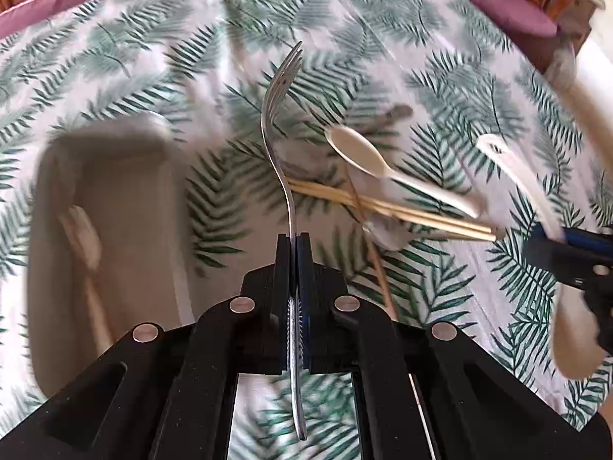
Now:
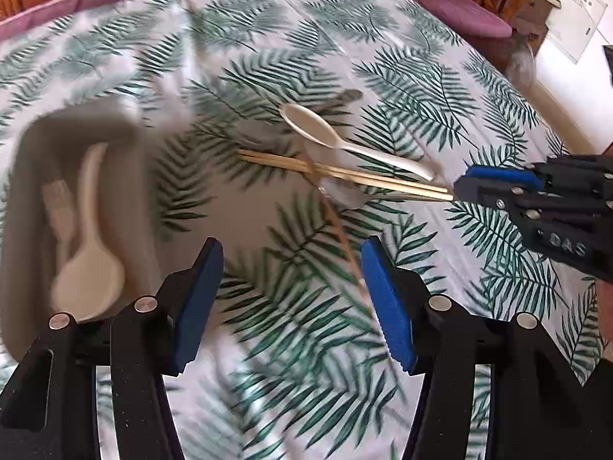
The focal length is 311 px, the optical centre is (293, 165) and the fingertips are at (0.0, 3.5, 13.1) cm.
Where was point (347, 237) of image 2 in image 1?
[386, 280]
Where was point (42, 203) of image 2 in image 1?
[62, 227]
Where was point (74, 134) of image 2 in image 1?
[100, 151]
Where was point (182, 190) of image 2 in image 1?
[216, 219]
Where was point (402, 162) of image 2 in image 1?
[449, 195]
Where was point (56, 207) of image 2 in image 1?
[77, 233]
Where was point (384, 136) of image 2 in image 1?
[433, 163]
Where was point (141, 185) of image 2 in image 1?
[171, 211]
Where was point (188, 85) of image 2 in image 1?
[223, 91]
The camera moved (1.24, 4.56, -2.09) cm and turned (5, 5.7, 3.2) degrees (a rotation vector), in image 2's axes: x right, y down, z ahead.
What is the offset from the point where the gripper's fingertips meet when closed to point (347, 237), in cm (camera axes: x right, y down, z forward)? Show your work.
Same point in image 1: (386, 280)
Lens distortion: too large to triangulate
Depth by eye ≈ 23.2 cm
Right of the camera = (x - centre x) · depth / focal length = (347 - 293) · 23.2 / 311 = 4.0 cm
Down from the camera = (y - centre y) · depth / focal length = (237 - 165) · 23.2 / 311 = 5.4 cm
Offset = (right, down, depth) - fingertips = (4.0, 5.4, 23.2) - (0.0, 3.5, 13.1) = (4.0, 1.9, 10.1) cm
Between the fingers? no
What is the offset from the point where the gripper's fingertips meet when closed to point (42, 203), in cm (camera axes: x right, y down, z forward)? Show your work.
Same point in image 1: (62, 227)
Lens distortion: too large to triangulate
Depth by eye ≈ 20.4 cm
Right of the camera ≈ -21.8 cm
Down from the camera ≈ 3.3 cm
Offset = (right, down, depth) - fingertips = (-21.8, 3.3, 20.4) - (0.0, 3.5, 13.1) = (-21.8, -0.2, 7.3) cm
Between the fingers? no
